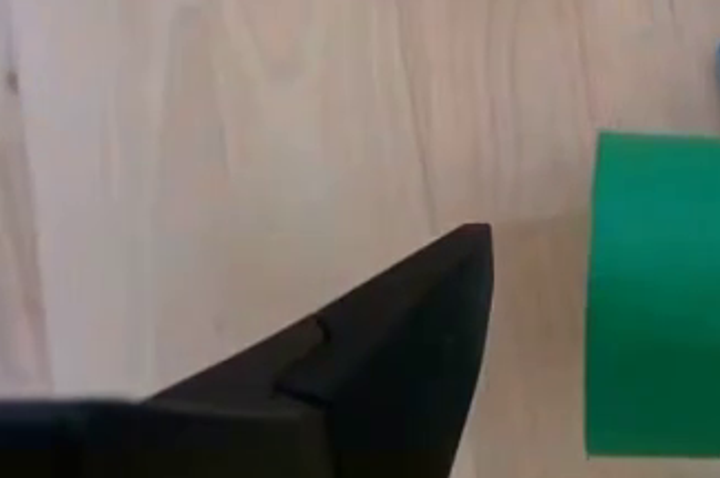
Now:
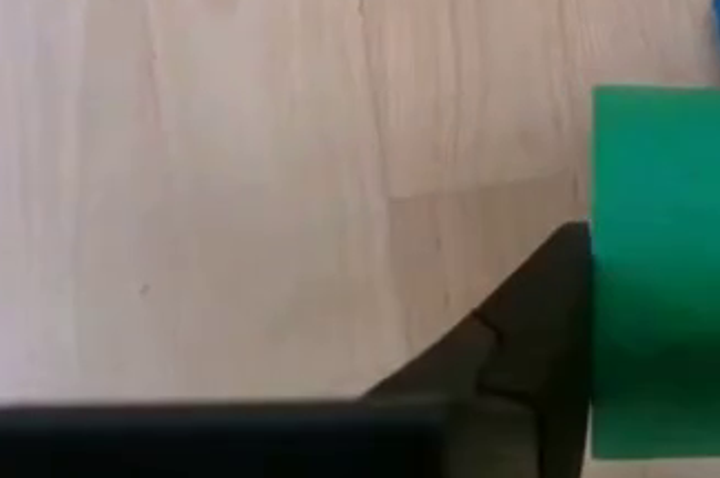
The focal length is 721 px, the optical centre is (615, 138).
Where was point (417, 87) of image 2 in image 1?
[458, 138]
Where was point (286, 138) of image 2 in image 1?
[343, 188]
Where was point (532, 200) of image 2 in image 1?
[565, 235]
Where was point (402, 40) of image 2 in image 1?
[443, 97]
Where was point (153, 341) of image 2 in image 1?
hidden
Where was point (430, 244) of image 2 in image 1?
hidden
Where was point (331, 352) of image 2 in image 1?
hidden
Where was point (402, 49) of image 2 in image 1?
[444, 105]
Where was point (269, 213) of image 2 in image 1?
[328, 257]
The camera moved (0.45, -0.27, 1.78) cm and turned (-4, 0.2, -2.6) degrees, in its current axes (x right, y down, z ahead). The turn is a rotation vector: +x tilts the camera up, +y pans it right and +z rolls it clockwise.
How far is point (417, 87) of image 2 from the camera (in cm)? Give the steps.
Same point in image 1: (458, 138)
Lens distortion: small
Without the rotation = (458, 138) rotated by (4, -0.2, 2.6) degrees = (456, 80)
Disparity in x = 456 - 417 = 39 px
Pixels from centre = 456 - 615 = -159 px
Depth = (focal length * move right - pixels from centre * move ahead) / disparity = (721 * 0.45 - (-159) * 1.78) / 39 = (324.45 - (-283.02)) / 39 = 607.47 / 39 = 15.6 cm
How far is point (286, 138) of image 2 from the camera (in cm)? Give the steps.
Same point in image 1: (343, 188)
Lens distortion: small
Without the rotation = (343, 188) rotated by (4, -0.2, 2.6) degrees = (340, 125)
Disparity in x = 340 - 286 = 54 px
Pixels from centre = 340 - 615 = -275 px
Depth = (focal length * move right - pixels from centre * move ahead) / disparity = (721 * 0.45 - (-275) * 1.78) / 54 = (324.45 - (-489.5)) / 54 = 813.95 / 54 = 15.1 cm
